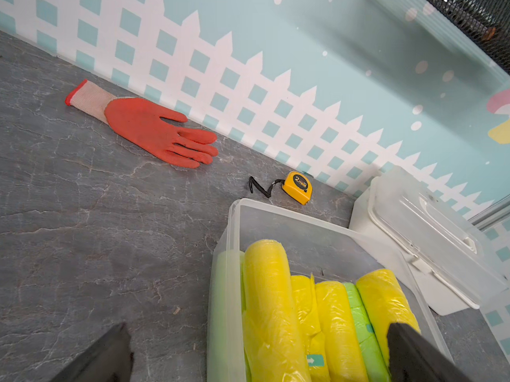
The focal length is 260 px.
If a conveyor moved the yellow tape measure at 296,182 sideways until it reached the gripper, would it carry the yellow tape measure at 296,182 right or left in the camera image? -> left
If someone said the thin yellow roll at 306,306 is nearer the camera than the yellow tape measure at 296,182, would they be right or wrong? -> right
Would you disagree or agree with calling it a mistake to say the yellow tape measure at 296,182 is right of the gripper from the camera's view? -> disagree
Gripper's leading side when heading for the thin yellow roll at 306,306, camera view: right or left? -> right
